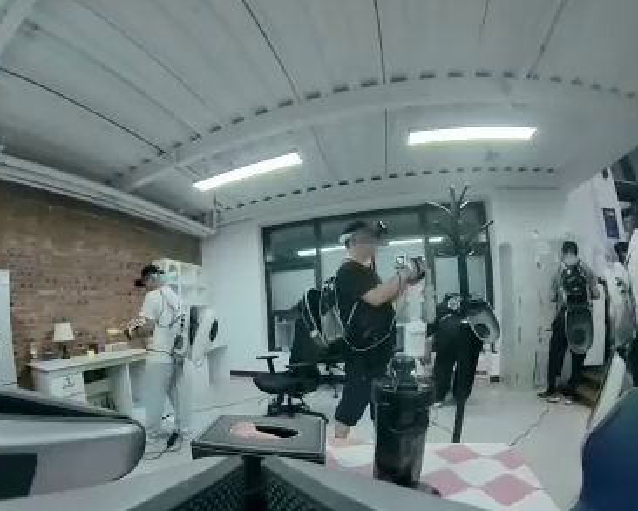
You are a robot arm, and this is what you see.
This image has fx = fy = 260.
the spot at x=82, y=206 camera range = 2.4 meters
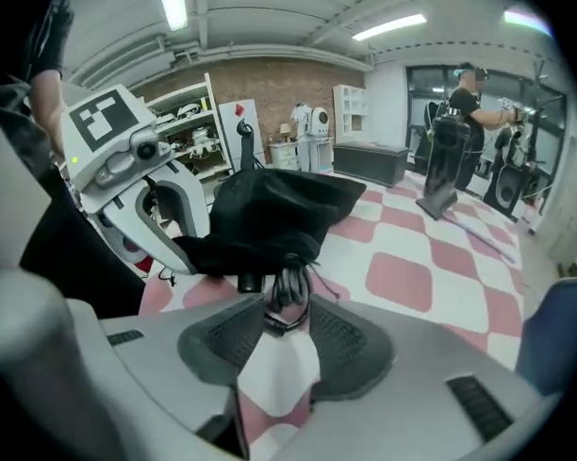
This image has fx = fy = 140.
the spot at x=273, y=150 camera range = 2.5 meters
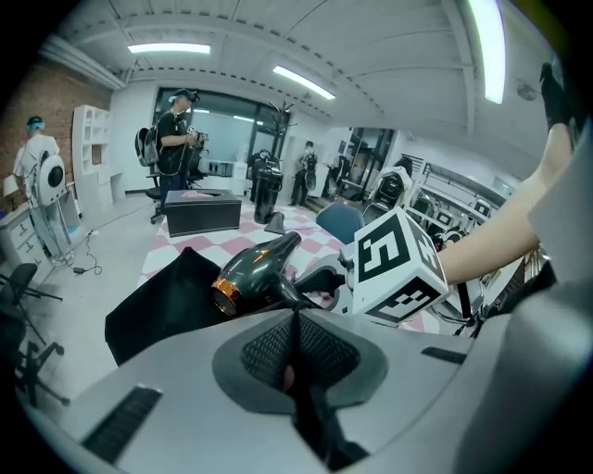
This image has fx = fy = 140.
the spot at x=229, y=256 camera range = 0.3 meters
